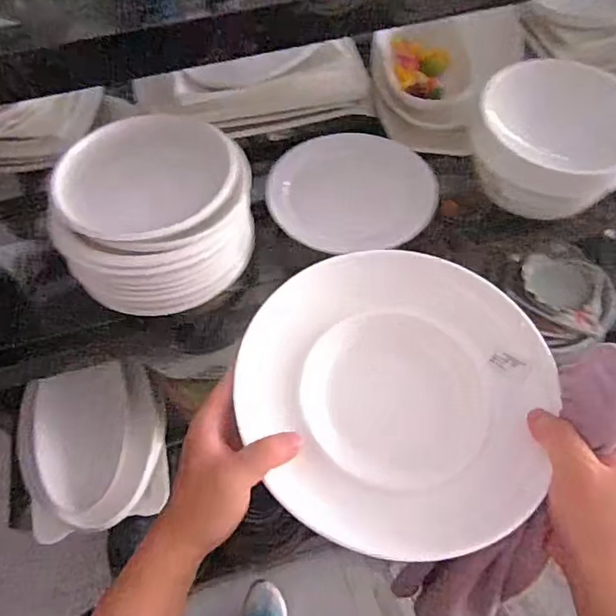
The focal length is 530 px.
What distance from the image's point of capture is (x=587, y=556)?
0.351 meters

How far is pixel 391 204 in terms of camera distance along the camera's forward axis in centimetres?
78.0

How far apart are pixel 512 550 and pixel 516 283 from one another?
660 mm

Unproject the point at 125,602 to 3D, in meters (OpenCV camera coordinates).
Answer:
(-0.124, 0.200, 0.360)

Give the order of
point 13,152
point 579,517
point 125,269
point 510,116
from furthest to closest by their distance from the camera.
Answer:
point 13,152 → point 510,116 → point 125,269 → point 579,517

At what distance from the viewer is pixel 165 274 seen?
26.70 inches

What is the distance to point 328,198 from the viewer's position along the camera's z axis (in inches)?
31.05

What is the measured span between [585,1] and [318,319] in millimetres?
871

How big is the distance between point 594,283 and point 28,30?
98.1 centimetres

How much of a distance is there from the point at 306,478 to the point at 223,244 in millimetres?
394

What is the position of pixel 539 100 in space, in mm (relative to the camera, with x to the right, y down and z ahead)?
(308, -276, 708)

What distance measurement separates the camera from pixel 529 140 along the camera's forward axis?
2.385ft

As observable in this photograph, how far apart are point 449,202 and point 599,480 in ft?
2.338

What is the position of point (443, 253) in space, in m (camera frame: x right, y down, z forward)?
(0.234, -0.094, 0.920)

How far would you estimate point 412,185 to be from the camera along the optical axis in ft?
2.621

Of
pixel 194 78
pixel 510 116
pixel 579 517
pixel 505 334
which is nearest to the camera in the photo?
pixel 579 517

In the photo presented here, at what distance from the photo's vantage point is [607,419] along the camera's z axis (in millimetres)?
364

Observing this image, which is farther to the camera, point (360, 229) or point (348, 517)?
point (360, 229)

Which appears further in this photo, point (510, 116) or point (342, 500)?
point (510, 116)

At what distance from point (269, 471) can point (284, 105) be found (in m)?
0.731

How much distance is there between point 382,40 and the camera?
99.5 centimetres

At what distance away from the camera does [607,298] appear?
1012 mm

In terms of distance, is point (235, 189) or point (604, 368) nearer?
point (604, 368)
